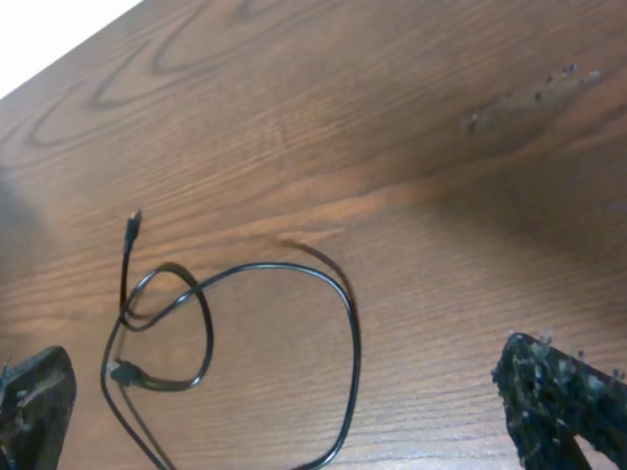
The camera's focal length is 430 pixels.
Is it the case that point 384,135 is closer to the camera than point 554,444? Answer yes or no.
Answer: no
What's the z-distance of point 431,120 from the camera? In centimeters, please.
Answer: about 30.8 centimeters
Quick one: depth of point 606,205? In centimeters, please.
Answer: about 25.7 centimeters
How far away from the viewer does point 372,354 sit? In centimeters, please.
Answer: about 28.3 centimeters
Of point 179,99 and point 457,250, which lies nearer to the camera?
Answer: point 457,250
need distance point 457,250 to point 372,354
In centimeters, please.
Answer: about 8.7 centimeters
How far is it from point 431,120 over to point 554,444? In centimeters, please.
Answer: about 25.6 centimeters
